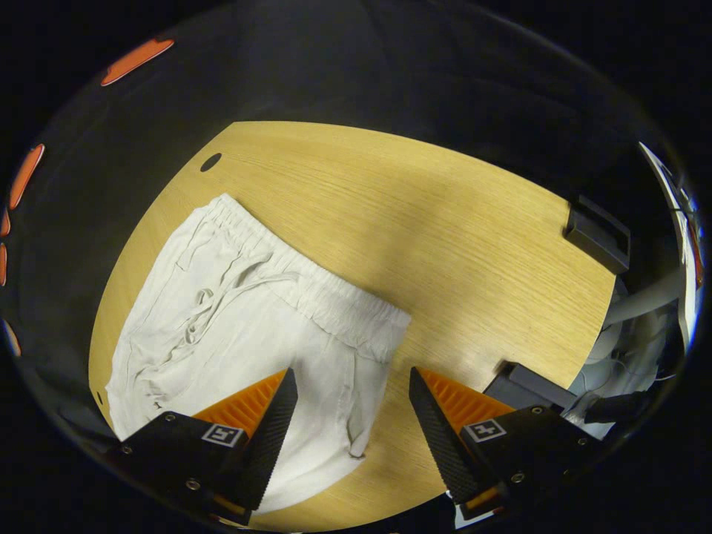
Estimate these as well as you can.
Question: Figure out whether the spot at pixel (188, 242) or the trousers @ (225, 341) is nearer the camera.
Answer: the trousers @ (225, 341)

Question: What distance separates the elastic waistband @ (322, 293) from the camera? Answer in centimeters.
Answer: approximately 18.2 cm

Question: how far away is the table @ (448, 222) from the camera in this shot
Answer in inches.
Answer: approximately 7.9 in

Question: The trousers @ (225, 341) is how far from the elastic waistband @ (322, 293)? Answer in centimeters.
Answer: approximately 10.6 cm

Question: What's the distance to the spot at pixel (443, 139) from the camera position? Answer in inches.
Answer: approximately 25.9 in

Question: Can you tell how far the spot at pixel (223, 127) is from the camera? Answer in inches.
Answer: approximately 17.9 in

